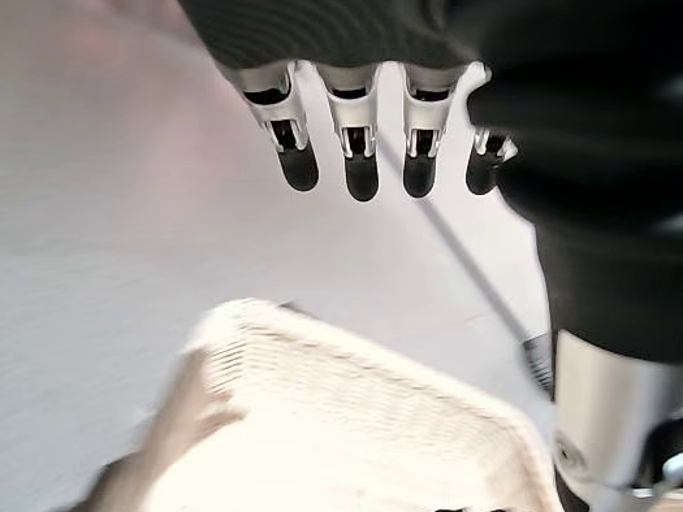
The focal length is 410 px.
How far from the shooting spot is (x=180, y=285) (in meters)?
0.537

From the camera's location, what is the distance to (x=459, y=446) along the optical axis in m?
0.394

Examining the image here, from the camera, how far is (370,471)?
347 mm

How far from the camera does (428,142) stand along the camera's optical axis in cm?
17.2

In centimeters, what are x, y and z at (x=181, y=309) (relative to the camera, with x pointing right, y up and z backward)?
(-19.8, -6.9, -51.7)

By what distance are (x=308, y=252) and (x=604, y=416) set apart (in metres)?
0.637

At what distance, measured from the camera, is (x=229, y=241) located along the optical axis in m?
0.623

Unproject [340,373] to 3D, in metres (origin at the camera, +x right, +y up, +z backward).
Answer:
(-0.001, -0.101, -0.339)

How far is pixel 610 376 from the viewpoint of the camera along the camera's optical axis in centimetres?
6.6

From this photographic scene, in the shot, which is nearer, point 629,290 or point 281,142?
point 629,290

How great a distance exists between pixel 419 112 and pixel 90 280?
46.1 centimetres

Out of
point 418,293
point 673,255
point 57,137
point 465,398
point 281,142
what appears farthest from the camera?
point 418,293

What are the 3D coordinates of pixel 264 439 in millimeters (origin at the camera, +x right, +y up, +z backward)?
(-61, -147, -315)

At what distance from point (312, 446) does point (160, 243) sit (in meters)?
0.356

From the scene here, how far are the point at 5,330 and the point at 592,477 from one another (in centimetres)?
50.1

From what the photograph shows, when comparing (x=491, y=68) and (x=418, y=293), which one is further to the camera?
(x=418, y=293)

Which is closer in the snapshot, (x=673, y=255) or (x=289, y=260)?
(x=673, y=255)

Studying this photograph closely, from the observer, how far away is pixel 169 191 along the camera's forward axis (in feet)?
2.036

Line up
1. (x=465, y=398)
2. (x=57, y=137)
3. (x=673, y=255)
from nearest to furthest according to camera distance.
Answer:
(x=673, y=255) → (x=465, y=398) → (x=57, y=137)

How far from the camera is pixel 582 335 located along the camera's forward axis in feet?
0.221

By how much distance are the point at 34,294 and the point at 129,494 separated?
29.9 cm

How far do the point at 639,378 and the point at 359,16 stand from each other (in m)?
0.076

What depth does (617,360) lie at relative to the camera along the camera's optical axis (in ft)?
0.210
